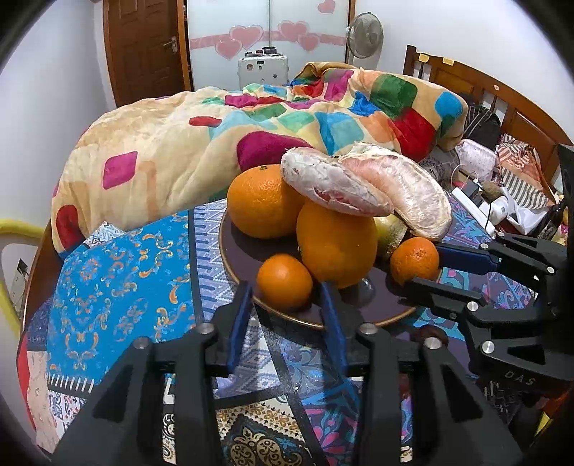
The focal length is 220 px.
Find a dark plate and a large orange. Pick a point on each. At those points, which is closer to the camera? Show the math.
Dark plate: pixel (375, 295), depth ≈ 14.3 cm
Large orange: pixel (337, 245), depth ≈ 11.5 cm
Compare the depths: 11.5 < 14.3
Closer: large orange
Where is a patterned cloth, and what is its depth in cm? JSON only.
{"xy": [286, 405], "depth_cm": 10.1}
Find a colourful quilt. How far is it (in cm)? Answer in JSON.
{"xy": [152, 159], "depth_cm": 36.0}
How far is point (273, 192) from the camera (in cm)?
14.8
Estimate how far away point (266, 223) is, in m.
0.15
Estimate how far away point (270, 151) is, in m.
0.36
